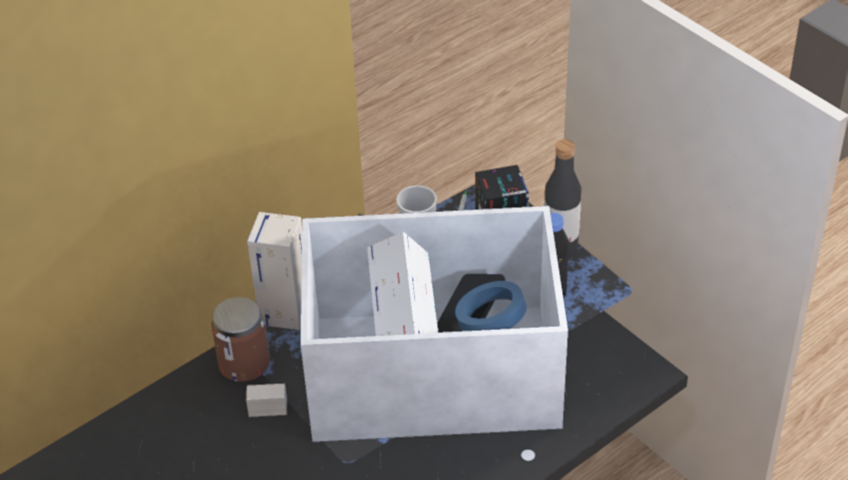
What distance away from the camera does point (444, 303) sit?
254.1cm

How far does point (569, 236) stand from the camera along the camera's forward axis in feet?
8.534

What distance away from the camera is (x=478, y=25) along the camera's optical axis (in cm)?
421.3

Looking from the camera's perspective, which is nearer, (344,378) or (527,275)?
(344,378)

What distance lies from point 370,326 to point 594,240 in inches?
24.16

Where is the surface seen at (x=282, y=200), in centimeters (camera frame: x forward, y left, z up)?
(292.6, 26.5, 7.4)

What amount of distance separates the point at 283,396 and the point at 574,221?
0.570 meters

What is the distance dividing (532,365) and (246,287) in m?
0.878

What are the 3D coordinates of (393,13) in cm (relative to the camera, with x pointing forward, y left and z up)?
(426.3, 8.3, 61.7)

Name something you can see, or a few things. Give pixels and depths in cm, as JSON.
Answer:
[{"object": "box", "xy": [277, 268], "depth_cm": 244.7}, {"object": "jar", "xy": [240, 339], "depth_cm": 239.4}]

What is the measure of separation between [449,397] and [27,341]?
80.7cm

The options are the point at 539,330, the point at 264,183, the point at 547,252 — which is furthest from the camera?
the point at 264,183

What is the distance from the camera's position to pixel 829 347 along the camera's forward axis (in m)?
3.359

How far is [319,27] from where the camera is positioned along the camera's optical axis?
2740 mm

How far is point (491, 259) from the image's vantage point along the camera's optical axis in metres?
2.475

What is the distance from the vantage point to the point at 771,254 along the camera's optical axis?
2569 millimetres

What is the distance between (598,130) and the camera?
2.789 m

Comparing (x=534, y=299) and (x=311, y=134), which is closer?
(x=534, y=299)
